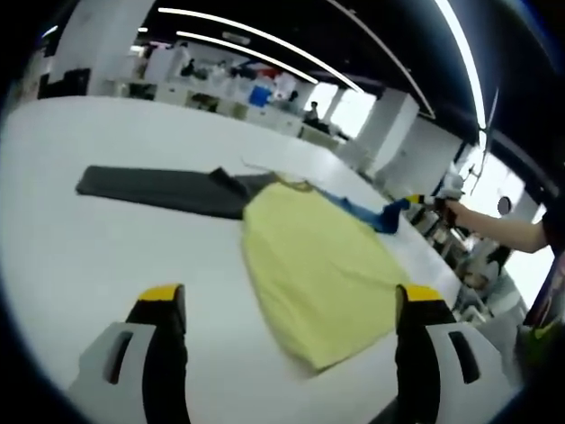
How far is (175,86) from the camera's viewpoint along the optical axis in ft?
5.090

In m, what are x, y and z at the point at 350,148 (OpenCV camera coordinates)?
(1.000, -0.940, 2.582)

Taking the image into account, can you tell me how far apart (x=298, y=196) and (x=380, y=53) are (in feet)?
13.042

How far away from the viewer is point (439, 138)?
3.289 metres

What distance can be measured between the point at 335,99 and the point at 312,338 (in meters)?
7.096

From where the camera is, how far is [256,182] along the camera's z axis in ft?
1.392

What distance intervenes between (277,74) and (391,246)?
731.6 centimetres

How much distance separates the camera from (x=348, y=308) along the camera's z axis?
0.237 metres

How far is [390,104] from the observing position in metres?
3.471

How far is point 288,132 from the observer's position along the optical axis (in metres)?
2.472

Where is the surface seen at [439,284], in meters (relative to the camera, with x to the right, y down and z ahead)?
(0.469, 0.227, 0.398)

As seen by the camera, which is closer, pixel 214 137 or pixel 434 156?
pixel 214 137

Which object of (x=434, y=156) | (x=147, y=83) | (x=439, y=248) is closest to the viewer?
(x=147, y=83)

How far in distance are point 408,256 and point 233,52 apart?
750.3 cm

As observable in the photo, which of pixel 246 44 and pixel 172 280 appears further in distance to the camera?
pixel 246 44

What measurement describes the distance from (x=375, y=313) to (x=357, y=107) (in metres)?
6.234

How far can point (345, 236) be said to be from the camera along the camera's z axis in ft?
1.311

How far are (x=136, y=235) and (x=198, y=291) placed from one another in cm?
10.9

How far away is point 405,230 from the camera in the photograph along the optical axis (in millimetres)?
631

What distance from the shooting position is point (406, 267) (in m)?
0.401

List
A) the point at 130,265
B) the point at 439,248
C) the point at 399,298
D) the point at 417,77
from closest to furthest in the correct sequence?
the point at 399,298
the point at 130,265
the point at 439,248
the point at 417,77

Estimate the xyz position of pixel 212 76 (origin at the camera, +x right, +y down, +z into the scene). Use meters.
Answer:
(-0.829, -1.551, 1.699)

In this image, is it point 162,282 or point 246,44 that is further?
point 246,44
